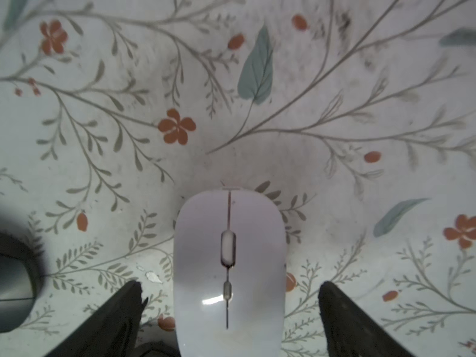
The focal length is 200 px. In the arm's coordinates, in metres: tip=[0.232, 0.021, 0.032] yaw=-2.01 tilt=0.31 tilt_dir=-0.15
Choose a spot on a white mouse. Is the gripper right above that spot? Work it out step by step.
White mouse: pixel (229, 252)
Spot straight below the gripper: (231, 295)
Offset right in the image ≈ -0.001 m
Offset up in the image ≈ 0.019 m
Image right, in the arm's axes = (cos(yaw), sin(yaw)) = (cos(-2.01), sin(-2.01)) = (-0.425, -0.905)
Image up, in the arm's axes = (-sin(yaw), cos(yaw)) = (0.905, -0.425)
Move = offset right · image right + offset up · image up = -0.001 · (-0.425, -0.905) + 0.019 · (0.905, -0.425) = (0.018, -0.007) m
New position = tip + move = (0.232, 0.021) + (0.018, -0.007) = (0.250, 0.014) m
Length of the move = √(0.018² + (-0.007)²) = 0.019 m
Lined up (within 0.02 m)? 0.019 < 0.02, so yes
